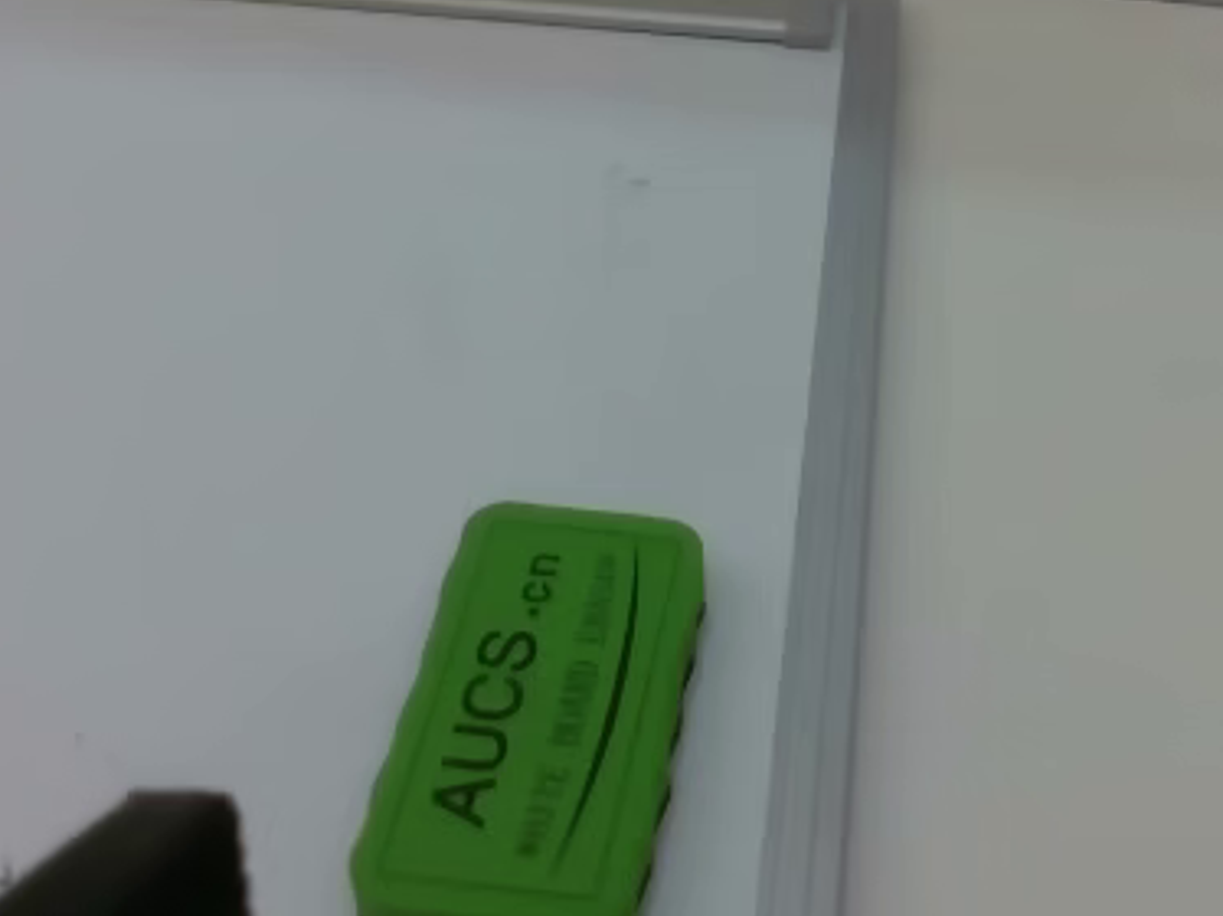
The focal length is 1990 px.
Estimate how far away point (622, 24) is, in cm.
65.2
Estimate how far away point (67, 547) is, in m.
0.49
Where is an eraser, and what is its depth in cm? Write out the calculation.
Location: (534, 734)
Endpoints: (403, 709), (671, 772)
Size in pixels = sqrt((671 - 403)^2 + (772 - 709)^2) = 275 px
Physical size ≈ 5.9 cm
Distance = focal length * physical size / size in pixels = 1990 * 5.9 / 275 = 42.7 cm
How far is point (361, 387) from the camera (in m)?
0.53
